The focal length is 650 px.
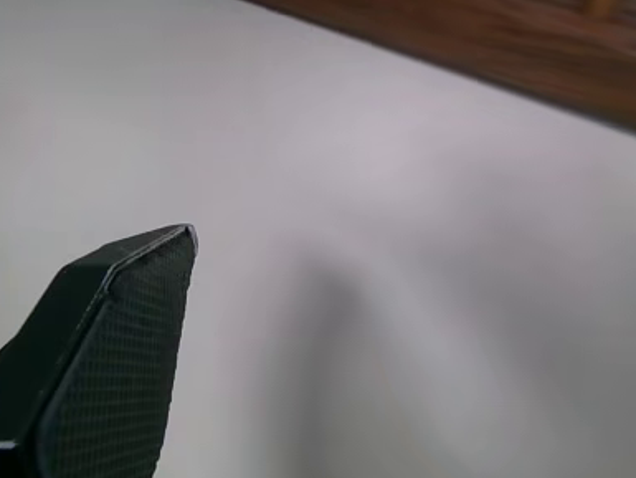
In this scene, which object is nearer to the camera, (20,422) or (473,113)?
(20,422)

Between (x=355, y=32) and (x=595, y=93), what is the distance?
7.6cm

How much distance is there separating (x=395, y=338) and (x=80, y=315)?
8.3 centimetres

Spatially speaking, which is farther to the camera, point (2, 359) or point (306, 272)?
point (306, 272)

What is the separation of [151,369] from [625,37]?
135 millimetres

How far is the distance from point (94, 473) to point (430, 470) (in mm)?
74

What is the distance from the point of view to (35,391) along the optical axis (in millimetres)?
63

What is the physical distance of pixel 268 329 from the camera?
5.74 inches

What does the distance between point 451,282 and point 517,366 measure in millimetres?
24

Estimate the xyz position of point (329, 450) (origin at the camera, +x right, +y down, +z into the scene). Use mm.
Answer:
(2, 41, 130)

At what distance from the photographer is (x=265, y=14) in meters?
0.216

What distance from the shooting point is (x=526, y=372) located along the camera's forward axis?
13.0cm

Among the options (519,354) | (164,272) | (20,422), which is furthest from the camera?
(519,354)

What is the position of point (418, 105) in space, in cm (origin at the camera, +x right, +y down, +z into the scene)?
(2.8, -3.8, 18.1)

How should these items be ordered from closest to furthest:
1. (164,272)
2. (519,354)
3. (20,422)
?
(20,422) < (164,272) < (519,354)

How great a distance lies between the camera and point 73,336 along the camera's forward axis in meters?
0.068

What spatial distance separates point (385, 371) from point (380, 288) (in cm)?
1.9

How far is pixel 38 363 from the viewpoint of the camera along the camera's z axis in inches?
2.57

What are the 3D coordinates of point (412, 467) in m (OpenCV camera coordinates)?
(0.018, 0.044, 0.126)

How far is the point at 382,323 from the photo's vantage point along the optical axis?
0.143 meters

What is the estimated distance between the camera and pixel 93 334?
6.9 centimetres

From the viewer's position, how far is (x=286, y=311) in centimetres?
14.8

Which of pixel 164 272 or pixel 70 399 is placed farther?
pixel 164 272
